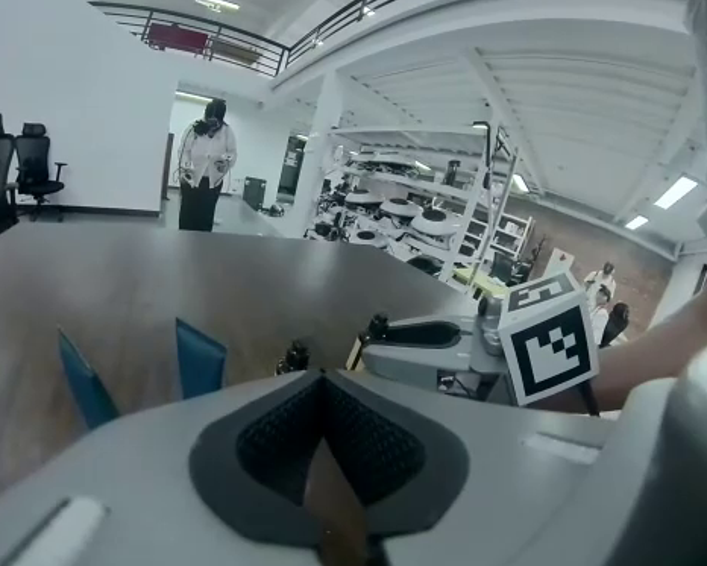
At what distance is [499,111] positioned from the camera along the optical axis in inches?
80.36

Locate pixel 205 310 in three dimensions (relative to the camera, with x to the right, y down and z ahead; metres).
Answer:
(-0.195, 0.040, 0.269)

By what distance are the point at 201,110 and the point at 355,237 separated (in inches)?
186.62

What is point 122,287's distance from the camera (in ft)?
0.75

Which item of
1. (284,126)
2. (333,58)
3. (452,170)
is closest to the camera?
(452,170)

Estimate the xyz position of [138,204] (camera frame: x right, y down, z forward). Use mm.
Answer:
(-2828, -1014, 2159)

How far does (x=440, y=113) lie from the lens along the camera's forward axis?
3058 mm

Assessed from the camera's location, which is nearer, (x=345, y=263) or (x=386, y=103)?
(x=345, y=263)

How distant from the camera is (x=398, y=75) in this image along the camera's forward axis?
227.8 centimetres

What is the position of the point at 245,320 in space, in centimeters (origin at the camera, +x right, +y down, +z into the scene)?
(-14.2, 5.2, 28.2)

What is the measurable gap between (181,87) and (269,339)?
5.85 m

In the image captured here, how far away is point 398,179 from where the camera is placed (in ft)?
5.57

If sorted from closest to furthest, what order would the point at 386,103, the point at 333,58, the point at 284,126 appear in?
the point at 333,58
the point at 386,103
the point at 284,126

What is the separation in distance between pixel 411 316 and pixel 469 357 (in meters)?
0.28

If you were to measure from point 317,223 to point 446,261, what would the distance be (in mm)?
1728

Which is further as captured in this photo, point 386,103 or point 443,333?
point 386,103

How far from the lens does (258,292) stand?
35.8 centimetres

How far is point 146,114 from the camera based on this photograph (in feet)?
5.61

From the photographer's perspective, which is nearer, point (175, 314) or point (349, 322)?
point (175, 314)

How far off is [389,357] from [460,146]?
2.04 meters

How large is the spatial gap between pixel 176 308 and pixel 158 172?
10.979 feet

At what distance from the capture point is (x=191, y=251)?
401mm

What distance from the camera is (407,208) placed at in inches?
75.26
